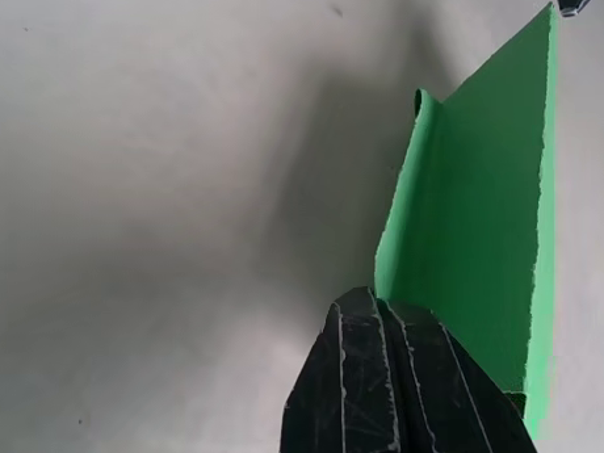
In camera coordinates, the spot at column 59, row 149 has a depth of 11.9 cm.
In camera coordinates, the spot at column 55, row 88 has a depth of 12.3 cm.
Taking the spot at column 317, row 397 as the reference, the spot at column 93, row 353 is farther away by 4.4 cm.
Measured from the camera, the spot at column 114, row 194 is 12.3 cm away.
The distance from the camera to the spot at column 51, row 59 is 12.4 cm.
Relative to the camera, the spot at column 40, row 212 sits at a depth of 11.2 cm.
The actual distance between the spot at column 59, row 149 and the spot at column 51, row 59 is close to 2.2 cm.
